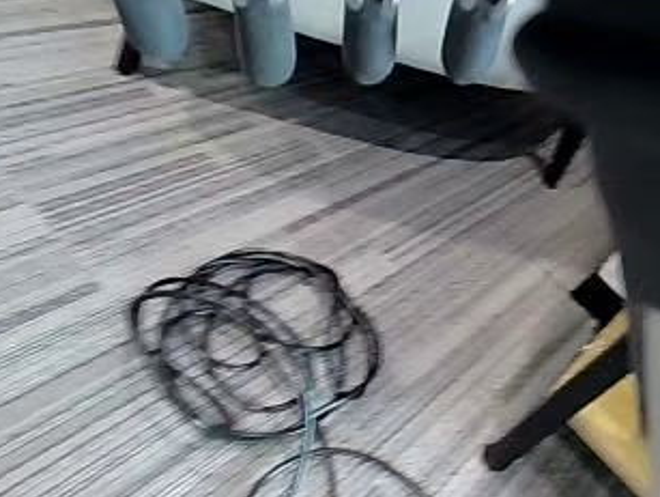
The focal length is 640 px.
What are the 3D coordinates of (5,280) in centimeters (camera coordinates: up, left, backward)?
(-2.4, 24.4, -49.4)

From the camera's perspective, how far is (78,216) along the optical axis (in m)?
0.554

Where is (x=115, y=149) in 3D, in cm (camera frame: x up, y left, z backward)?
(9.3, 20.2, -61.7)

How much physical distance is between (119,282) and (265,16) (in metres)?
0.433

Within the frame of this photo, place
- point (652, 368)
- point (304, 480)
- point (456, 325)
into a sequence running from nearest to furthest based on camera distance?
1. point (652, 368)
2. point (304, 480)
3. point (456, 325)

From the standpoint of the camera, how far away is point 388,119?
31.37 inches

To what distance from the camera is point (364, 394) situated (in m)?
0.536

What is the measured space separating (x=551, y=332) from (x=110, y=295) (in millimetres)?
429

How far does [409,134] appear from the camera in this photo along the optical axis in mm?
795

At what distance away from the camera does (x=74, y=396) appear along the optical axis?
0.454 meters

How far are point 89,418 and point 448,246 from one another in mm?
396

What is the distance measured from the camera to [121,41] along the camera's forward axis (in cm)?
69.6

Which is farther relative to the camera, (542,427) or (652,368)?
(542,427)

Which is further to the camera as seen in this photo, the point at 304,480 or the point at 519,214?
the point at 519,214

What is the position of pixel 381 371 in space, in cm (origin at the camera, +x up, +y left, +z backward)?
(-10.6, -4.4, -55.7)

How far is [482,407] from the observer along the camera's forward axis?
0.570 meters

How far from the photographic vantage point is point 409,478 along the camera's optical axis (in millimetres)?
501

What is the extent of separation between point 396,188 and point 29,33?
0.410m

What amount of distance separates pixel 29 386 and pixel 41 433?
1.45 inches

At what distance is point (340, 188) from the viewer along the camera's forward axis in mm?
691

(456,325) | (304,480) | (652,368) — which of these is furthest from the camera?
(456,325)

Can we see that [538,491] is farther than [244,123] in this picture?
No

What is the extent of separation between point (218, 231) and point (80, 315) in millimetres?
148
